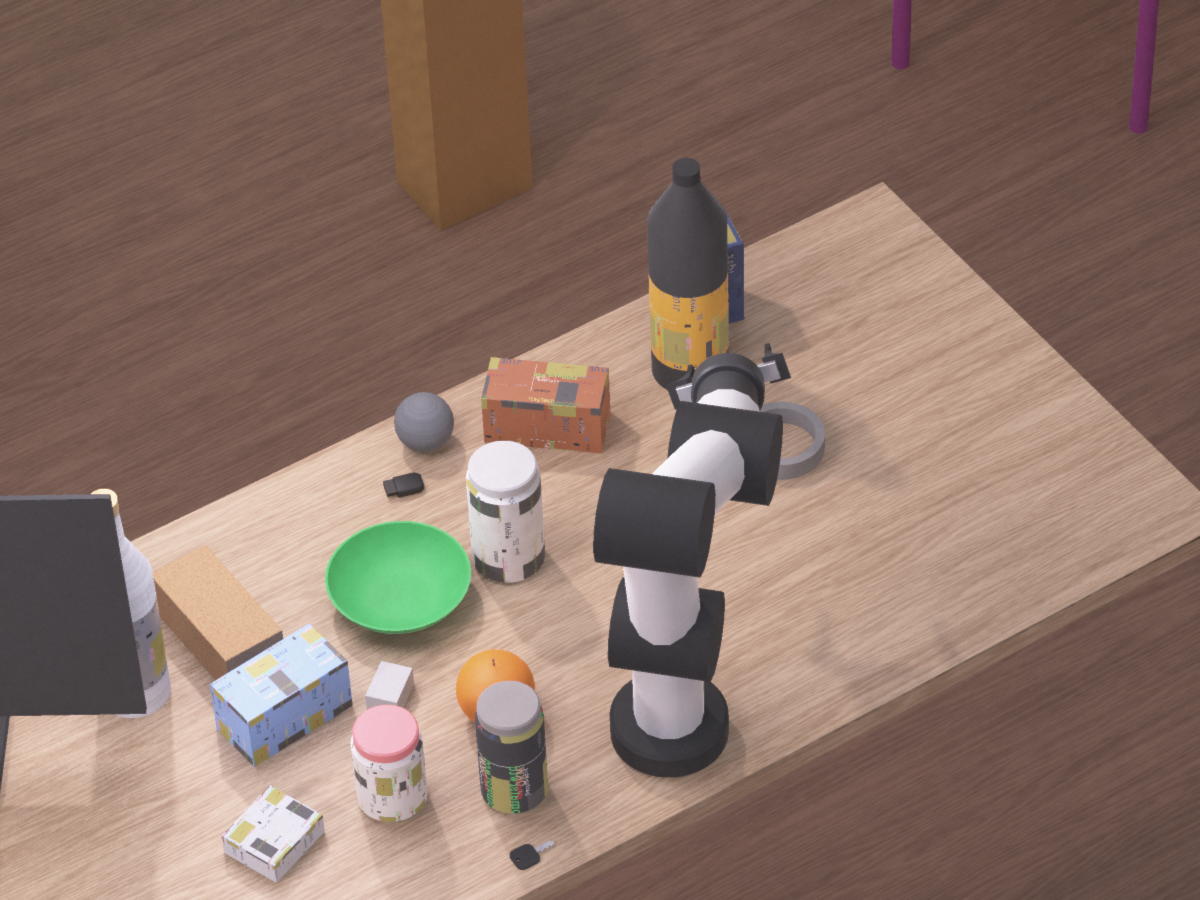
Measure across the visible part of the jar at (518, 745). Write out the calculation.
Real span ≈ 6.9 cm
Opposite edges: (477, 749), (545, 744)
Apparent span = √((545 − 477)² + (749 − 744)²) = 68 px
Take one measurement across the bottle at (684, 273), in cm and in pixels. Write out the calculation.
Real span ≈ 8.6 cm
Opposite edges: (649, 274), (727, 272)
Apparent span = √((727 − 649)² + (274 − 272)²) = 78 px
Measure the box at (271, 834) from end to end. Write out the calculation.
Real span ≈ 8.6 cm
Opposite edges: (245, 863), (301, 803)
Apparent span = √((301 − 245)² + (863 − 803)²) = 82 px
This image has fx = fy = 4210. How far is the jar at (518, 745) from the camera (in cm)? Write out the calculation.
Depth = focal length × real span / apparent span = 4210 × 6.9 / 68 = 427.2 cm
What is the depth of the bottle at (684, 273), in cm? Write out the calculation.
Depth = focal length × real span / apparent span = 4210 × 8.6 / 78 = 464.2 cm
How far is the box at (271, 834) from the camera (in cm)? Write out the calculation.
Depth = focal length × real span / apparent span = 4210 × 8.6 / 82 = 441.5 cm
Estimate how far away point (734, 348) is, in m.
4.792
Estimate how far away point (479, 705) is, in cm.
426.2
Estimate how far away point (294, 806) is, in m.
4.322
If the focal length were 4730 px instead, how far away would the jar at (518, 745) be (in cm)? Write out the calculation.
Depth = focal length × real span / apparent span = 4730 × 6.9 / 68 = 480.0 cm
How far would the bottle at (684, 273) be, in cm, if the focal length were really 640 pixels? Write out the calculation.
Depth = focal length × real span / apparent span = 640 × 8.6 / 78 = 70.6 cm
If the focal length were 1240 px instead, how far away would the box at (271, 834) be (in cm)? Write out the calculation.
Depth = focal length × real span / apparent span = 1240 × 8.6 / 82 = 130.0 cm
